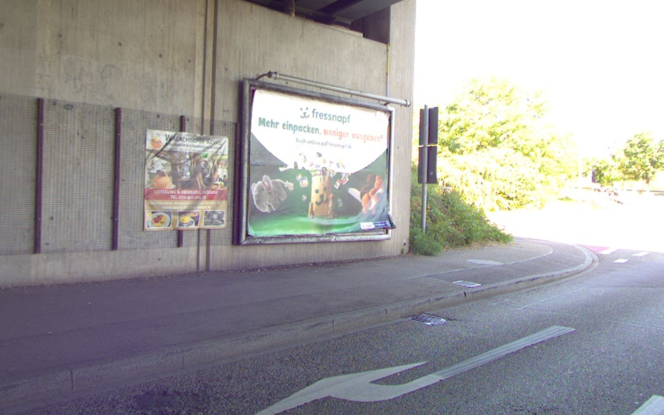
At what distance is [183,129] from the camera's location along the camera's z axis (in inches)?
338

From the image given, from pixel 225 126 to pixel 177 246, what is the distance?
6.80ft

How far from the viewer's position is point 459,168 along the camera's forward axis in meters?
49.8

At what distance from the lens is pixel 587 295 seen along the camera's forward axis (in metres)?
9.27

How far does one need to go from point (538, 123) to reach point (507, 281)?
55089 millimetres

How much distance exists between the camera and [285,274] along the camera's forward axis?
29.3 feet

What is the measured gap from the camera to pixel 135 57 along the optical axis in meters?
8.04

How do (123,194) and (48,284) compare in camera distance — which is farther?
(123,194)

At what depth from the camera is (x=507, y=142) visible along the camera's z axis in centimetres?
5672

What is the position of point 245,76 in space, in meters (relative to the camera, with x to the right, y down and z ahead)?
(-1.47, -2.14, 9.28)

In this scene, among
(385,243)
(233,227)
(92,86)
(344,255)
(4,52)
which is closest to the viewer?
(4,52)

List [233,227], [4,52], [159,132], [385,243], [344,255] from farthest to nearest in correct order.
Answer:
[385,243]
[344,255]
[233,227]
[159,132]
[4,52]

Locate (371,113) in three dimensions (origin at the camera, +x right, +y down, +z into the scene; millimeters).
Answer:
(812, -1870, 11477)

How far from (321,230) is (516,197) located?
1706 inches

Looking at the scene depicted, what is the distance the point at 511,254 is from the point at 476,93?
187 feet

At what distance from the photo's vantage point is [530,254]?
13.5 metres

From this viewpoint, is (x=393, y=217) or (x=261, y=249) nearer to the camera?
(x=261, y=249)

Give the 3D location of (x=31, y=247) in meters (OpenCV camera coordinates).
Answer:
(-3.98, 0.51, 7.13)

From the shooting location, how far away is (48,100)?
23.7 feet

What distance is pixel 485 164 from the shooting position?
4987 centimetres

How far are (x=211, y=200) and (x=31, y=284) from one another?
9.65 ft

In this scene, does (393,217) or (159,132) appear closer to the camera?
(159,132)

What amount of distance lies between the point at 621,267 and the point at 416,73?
644 cm
